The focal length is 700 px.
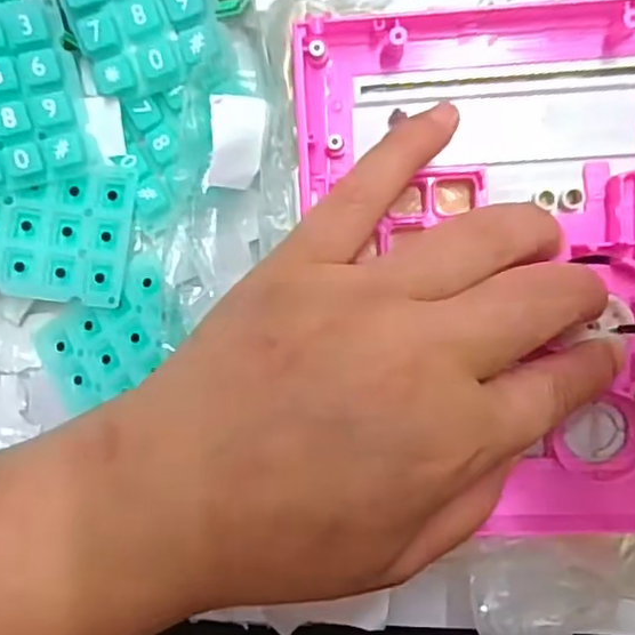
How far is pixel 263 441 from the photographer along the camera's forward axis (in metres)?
0.166

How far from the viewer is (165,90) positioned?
0.247 meters

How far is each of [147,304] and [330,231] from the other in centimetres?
9.4

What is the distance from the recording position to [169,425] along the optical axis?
6.81 inches

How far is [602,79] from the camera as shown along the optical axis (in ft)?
0.730

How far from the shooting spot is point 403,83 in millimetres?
226

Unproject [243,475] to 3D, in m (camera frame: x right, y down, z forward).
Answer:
(-0.018, 0.038, 0.166)

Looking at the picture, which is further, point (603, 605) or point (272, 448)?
point (603, 605)

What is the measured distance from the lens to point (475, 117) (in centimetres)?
22.7

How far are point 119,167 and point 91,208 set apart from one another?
0.018m

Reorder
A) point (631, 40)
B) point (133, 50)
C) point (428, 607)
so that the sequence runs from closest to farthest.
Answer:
point (631, 40), point (133, 50), point (428, 607)

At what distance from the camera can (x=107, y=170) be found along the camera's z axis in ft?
0.822

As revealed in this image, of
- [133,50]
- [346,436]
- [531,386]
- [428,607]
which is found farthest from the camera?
[428,607]

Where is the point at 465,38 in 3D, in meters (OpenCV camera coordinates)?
(0.046, -0.088, 0.223)

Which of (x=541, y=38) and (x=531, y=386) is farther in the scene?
(x=541, y=38)

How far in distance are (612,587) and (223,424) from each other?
0.147 meters

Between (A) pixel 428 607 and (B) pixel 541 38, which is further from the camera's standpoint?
(A) pixel 428 607

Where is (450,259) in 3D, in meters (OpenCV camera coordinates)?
(0.034, -0.014, 0.180)

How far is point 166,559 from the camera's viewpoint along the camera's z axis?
0.166m

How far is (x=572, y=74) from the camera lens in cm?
22.4

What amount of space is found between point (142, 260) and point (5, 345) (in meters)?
0.067

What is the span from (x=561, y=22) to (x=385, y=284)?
111 millimetres
